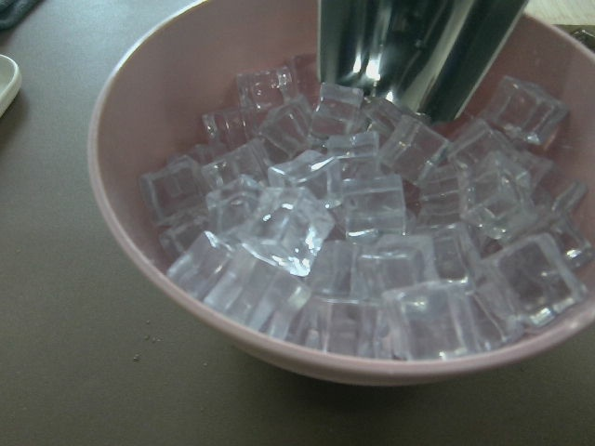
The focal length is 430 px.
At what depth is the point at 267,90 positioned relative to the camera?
227 mm

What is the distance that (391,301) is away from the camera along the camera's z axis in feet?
0.46

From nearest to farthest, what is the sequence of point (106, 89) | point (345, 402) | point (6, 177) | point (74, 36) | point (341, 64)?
1. point (106, 89)
2. point (345, 402)
3. point (341, 64)
4. point (6, 177)
5. point (74, 36)

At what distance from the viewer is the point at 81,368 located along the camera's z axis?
204mm

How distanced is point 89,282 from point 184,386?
0.262ft

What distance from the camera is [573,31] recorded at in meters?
0.35

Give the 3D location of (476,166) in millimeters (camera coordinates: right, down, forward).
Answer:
(79, -26, 192)

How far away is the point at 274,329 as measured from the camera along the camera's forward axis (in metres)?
0.13

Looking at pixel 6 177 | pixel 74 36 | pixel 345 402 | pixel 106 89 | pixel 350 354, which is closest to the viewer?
pixel 350 354

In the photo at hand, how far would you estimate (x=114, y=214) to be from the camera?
132 millimetres

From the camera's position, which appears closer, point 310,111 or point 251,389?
point 251,389

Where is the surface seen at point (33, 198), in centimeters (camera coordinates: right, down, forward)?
(-16.0, -1.7, 26.2)

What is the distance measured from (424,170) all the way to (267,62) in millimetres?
101

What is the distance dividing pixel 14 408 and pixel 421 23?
0.25m

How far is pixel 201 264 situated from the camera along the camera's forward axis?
147 millimetres

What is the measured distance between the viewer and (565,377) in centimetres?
20.1

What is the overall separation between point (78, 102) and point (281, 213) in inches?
8.78

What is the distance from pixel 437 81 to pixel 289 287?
0.12m

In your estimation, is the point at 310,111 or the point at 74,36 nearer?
the point at 310,111

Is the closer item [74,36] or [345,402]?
[345,402]

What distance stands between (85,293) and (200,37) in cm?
14.2

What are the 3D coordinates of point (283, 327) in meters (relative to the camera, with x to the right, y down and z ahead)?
(-0.005, 0.031, 0.132)

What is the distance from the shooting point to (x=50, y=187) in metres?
0.27
